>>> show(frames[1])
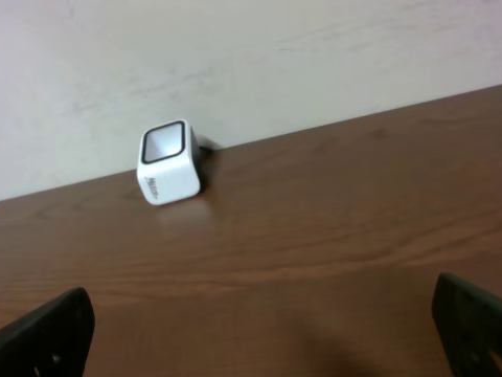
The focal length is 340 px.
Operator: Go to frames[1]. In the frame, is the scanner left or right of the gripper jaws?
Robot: left
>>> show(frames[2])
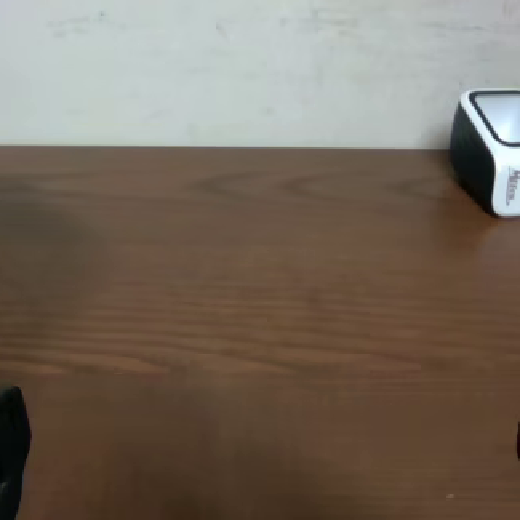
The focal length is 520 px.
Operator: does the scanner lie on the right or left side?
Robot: right
